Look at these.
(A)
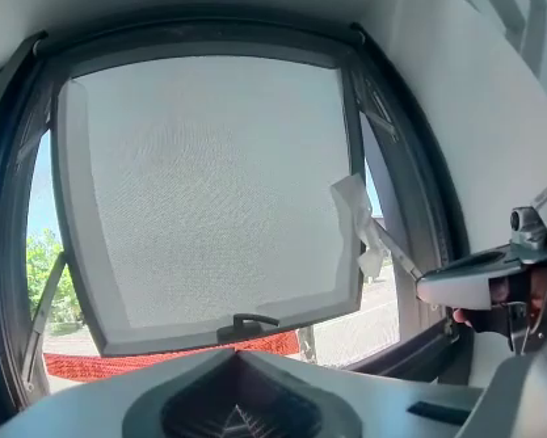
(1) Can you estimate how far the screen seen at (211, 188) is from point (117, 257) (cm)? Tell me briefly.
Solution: Best guess: 28.9 cm.
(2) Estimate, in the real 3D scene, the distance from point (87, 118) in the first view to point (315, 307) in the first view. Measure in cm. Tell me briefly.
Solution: roughly 82.1 cm
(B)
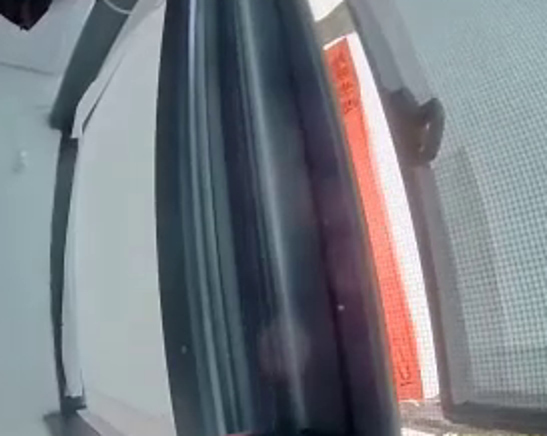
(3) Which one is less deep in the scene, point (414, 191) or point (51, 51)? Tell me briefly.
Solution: Point (414, 191) is nearer the lens.
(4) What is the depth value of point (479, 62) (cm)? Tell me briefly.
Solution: I'd estimate 34.2 cm.
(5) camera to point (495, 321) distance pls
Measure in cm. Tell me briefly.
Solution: I'd estimate 29.5 cm.
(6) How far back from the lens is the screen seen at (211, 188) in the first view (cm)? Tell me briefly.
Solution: Estimated at 45.8 cm.
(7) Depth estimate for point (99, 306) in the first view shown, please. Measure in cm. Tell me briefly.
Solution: The depth is 35.6 cm.
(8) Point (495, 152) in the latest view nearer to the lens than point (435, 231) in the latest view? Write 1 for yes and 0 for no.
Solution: 1
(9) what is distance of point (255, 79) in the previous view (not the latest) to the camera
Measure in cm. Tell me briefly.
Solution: It's 48.6 cm away.
